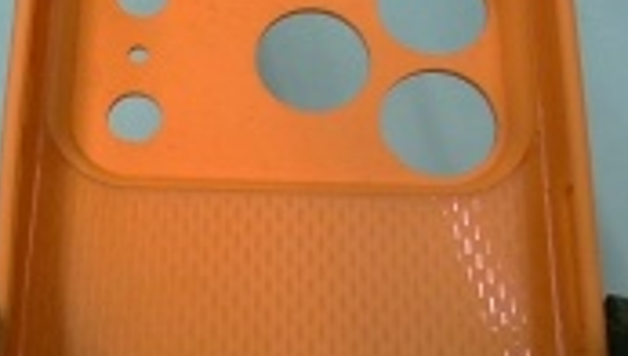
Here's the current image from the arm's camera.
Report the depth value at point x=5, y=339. From the look of it, point x=5, y=339 is 8.1 cm from the camera.
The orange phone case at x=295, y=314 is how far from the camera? The range from the camera to the orange phone case at x=295, y=314 is 9.0 cm.
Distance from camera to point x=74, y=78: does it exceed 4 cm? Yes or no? Yes
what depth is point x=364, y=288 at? The depth of point x=364, y=288 is 9.2 cm.
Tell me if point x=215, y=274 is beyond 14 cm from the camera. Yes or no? No
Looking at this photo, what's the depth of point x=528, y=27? The range from the camera to point x=528, y=27 is 10.2 cm.
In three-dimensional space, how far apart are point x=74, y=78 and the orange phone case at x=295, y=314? Point x=74, y=78 and the orange phone case at x=295, y=314 sit about 4.0 cm from each other.
